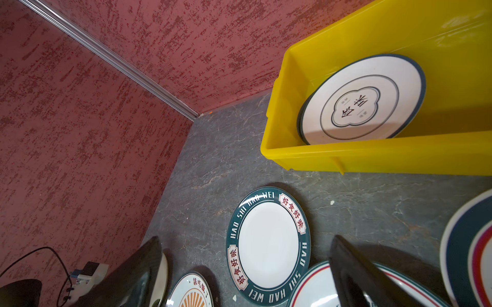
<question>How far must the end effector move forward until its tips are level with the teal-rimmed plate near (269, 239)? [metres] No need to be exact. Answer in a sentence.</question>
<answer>In the gripper's forward direction, the gap from the tips to the teal-rimmed plate near (269, 239) measures 0.15 metres.</answer>
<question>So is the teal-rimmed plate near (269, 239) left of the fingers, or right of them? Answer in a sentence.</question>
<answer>The side of the gripper that the teal-rimmed plate near (269, 239) is on is the right.</answer>
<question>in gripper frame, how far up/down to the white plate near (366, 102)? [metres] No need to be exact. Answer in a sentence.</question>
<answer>The up/down move of the end effector in its own frame that lines it up with the white plate near (366, 102) is 0.03 metres up.</answer>
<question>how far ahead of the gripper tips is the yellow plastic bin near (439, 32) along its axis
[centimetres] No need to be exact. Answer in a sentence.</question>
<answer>Counting only the direction the gripper points, the yellow plastic bin near (439, 32) is ahead of the jaw tips by 26 centimetres.</answer>
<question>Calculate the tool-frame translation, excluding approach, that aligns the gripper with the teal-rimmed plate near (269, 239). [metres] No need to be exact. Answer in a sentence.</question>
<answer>To line the gripper up with the teal-rimmed plate near (269, 239) in its own frame, it should move 0.05 metres to the right and 0.19 metres down.</answer>
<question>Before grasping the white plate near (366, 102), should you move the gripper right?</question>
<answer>Yes</answer>
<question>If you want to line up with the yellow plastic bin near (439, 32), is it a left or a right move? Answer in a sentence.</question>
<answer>In this image, the yellow plastic bin near (439, 32) sits on the gripper's right.</answer>
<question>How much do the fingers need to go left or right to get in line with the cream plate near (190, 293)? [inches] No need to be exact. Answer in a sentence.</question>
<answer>Measured sideways from the fingers, the position of the cream plate near (190, 293) is 5 inches to the left.</answer>
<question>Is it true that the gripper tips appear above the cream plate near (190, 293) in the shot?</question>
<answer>Yes.</answer>
